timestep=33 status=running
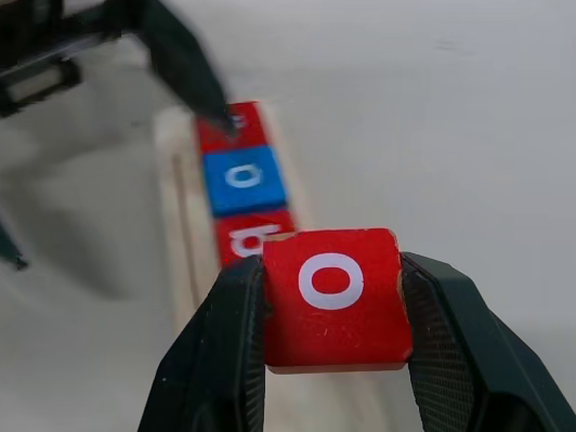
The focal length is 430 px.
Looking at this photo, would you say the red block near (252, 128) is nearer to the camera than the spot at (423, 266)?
No.
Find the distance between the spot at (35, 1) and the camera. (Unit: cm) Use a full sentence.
The distance between the camera and the spot at (35, 1) comes out to 16.0 centimeters.
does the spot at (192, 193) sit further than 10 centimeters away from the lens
Yes.
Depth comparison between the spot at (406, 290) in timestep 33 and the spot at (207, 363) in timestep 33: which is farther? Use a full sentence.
Looking at the spot at (406, 290) in timestep 33 and the spot at (207, 363) in timestep 33, the one further back is the spot at (406, 290) in timestep 33.
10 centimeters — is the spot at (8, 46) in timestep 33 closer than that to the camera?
No.
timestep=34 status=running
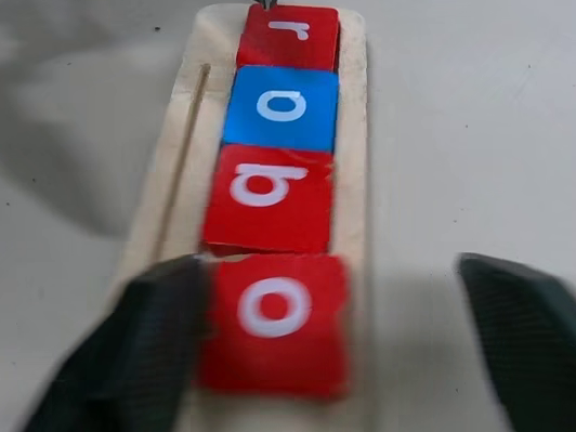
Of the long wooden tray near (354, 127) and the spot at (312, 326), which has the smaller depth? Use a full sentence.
Of the long wooden tray near (354, 127) and the spot at (312, 326), nearest the camera position is the spot at (312, 326).
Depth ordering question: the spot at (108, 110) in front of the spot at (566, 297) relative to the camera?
No.
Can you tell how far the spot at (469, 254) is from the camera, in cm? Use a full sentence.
The spot at (469, 254) is at a depth of 9.7 centimeters.
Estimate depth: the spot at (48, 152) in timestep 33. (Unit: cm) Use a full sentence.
The camera depth at the spot at (48, 152) in timestep 33 is 19.9 centimeters.
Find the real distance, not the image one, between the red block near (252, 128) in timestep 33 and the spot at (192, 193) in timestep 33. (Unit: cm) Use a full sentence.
The segment joining the red block near (252, 128) in timestep 33 and the spot at (192, 193) in timestep 33 has a length of 4.4 centimeters.
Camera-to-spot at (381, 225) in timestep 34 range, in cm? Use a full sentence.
Along the camera's viewing axis, the spot at (381, 225) in timestep 34 is 11.7 centimeters out.
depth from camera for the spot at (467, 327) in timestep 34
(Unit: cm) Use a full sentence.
In camera coordinates, the spot at (467, 327) in timestep 34 has a depth of 10.1 centimeters.
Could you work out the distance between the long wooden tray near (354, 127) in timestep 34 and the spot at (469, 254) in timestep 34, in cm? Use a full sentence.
Between the long wooden tray near (354, 127) in timestep 34 and the spot at (469, 254) in timestep 34, the distance is 5.2 centimeters.
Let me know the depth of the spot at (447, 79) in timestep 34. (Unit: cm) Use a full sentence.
Relative to the camera, the spot at (447, 79) in timestep 34 sits at a depth of 14.7 centimeters.
